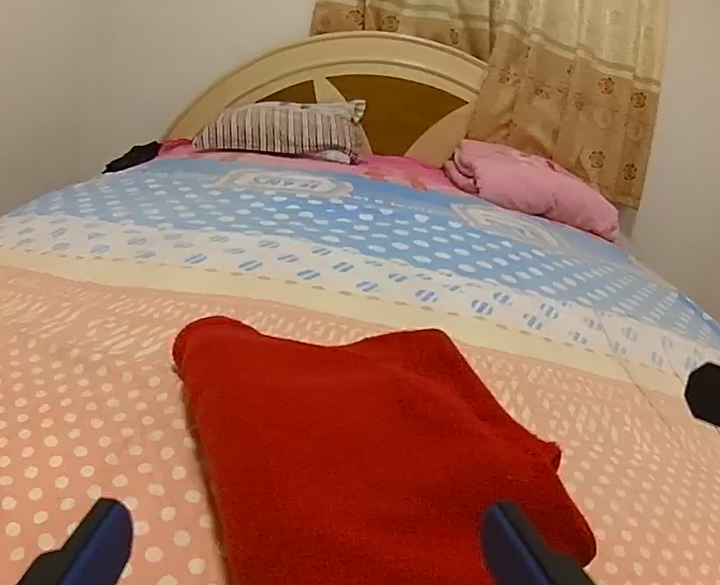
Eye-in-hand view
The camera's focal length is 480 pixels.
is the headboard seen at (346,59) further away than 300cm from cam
no
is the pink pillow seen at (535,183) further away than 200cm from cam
no
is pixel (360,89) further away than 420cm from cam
no
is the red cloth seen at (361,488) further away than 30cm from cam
no
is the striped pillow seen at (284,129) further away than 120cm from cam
yes
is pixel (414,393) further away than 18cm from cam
yes
